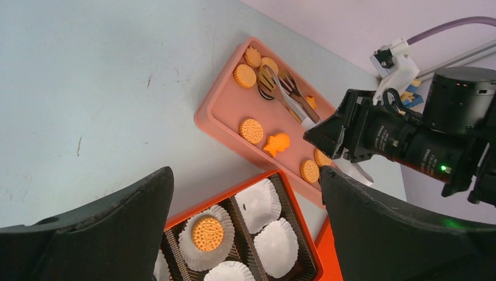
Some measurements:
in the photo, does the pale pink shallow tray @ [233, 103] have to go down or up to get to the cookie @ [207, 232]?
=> down
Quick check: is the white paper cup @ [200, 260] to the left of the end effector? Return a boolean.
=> true
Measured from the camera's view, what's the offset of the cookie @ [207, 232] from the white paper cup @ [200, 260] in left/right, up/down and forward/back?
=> 0.7cm right, 3.5cm up, 1.3cm forward
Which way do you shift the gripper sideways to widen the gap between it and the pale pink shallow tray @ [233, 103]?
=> right
